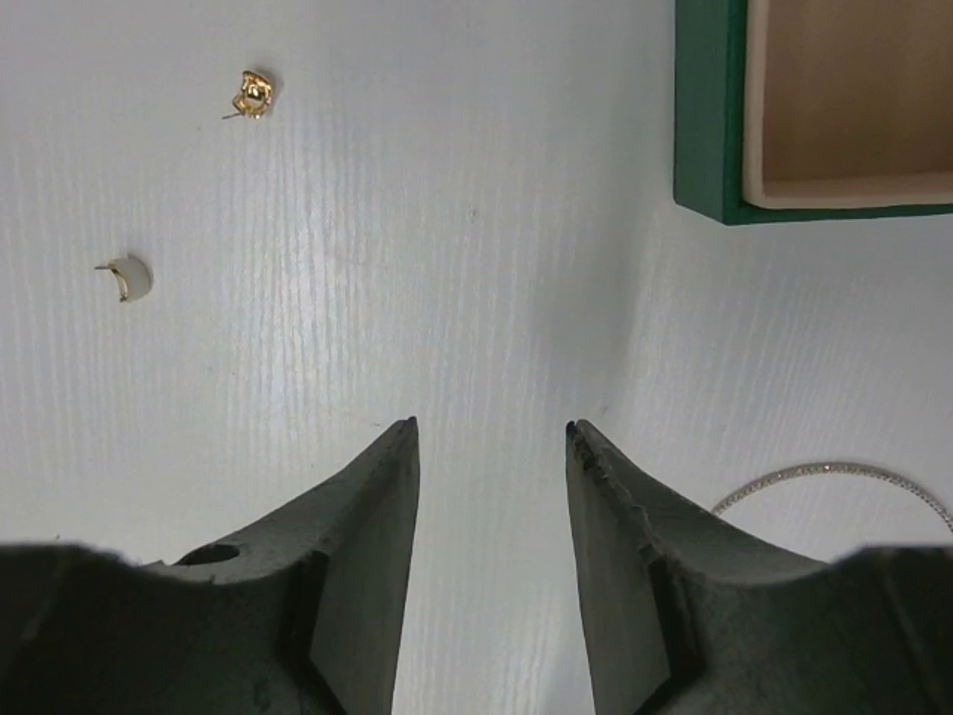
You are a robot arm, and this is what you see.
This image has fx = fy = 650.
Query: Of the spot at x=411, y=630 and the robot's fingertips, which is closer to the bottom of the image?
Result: the spot at x=411, y=630
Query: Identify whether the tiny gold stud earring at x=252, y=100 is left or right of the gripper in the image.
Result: left
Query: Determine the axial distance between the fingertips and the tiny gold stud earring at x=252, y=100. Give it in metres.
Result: 0.096
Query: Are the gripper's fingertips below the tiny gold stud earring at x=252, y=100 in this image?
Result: yes
